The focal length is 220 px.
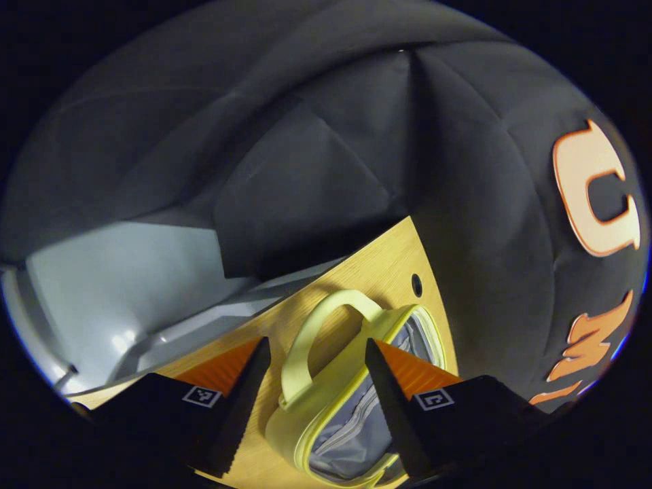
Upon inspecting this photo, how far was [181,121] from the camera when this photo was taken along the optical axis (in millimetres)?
313

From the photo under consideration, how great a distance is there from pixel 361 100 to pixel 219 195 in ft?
1.810

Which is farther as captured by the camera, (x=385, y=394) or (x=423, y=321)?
(x=423, y=321)

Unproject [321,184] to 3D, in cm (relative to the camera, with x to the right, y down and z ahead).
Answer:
(-1.2, -19.7, 60.6)

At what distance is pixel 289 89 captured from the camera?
36.8 centimetres

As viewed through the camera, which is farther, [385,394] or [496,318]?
[496,318]

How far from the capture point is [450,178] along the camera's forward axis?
0.442m

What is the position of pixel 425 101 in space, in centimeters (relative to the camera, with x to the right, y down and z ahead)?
(24.5, -39.6, 38.0)

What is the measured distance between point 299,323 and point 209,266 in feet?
2.388

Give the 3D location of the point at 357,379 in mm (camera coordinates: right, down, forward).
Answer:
(24, 113, 131)

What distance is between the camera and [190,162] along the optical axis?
46.7 centimetres

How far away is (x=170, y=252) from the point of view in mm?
680

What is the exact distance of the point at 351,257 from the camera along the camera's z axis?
29.6cm

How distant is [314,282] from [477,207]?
17.60 inches

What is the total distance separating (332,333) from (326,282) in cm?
6.4

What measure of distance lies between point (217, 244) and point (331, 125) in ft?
2.157

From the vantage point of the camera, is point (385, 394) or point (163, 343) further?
point (163, 343)

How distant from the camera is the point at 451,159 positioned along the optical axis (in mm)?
419

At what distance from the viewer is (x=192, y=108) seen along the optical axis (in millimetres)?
292

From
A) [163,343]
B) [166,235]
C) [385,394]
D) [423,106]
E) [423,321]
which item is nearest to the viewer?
[385,394]

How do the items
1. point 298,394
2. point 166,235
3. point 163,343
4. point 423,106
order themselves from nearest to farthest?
point 298,394 → point 423,106 → point 163,343 → point 166,235

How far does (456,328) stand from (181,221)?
106.2cm

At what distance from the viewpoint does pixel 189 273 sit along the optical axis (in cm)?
71.0
